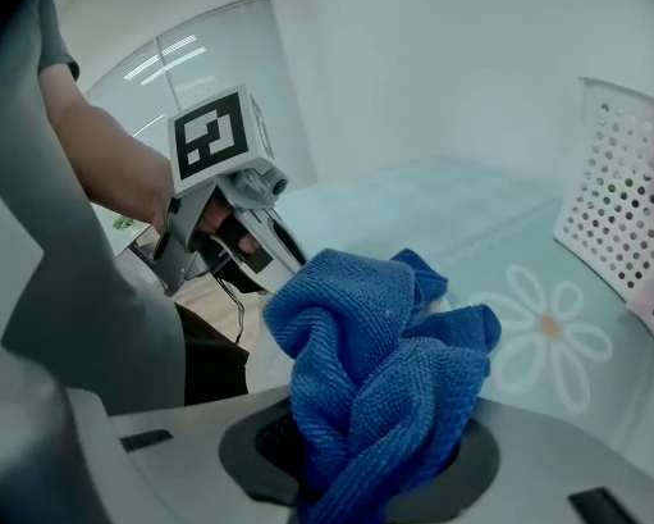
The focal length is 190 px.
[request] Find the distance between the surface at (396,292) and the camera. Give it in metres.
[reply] 0.082 metres
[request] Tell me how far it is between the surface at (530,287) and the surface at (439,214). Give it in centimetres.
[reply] 16.6 centimetres
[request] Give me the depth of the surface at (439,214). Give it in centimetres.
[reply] 26.0 centimetres
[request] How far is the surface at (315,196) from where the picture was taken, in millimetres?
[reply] 439 millimetres
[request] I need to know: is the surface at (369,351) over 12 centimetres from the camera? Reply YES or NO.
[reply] NO
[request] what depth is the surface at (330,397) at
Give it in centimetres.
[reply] 6.2 centimetres
